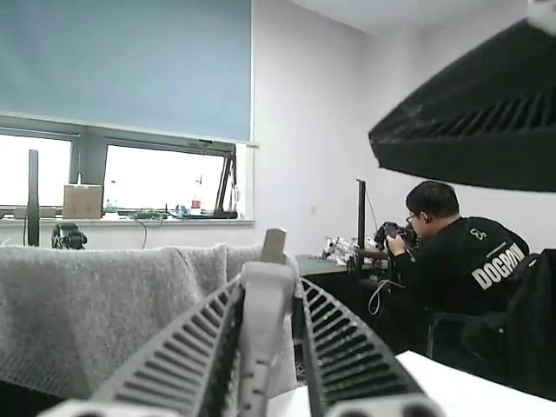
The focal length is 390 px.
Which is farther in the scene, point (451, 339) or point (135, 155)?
point (135, 155)

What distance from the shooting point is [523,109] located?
0.115 metres

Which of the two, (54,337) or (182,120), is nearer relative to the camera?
(54,337)

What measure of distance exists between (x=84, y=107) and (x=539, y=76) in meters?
2.024

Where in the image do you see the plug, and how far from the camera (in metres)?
(265, 276), 0.115 metres

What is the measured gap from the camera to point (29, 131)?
6.071 feet

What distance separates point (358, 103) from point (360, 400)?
305.7cm

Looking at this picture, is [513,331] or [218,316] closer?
[218,316]

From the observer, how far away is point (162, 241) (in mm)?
2264

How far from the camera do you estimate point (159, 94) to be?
2.047 metres

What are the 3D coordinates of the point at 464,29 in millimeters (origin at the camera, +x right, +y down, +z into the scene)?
(1252, -1126, 2550)

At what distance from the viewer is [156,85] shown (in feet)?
6.676

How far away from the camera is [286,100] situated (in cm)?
258.2

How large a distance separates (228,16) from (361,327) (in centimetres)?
244.7

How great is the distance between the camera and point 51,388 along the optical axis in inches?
14.98

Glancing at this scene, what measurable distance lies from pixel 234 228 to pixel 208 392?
2.421 meters

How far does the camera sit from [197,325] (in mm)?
98

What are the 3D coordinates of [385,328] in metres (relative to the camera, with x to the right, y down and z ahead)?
(0.490, 0.530, 1.682)
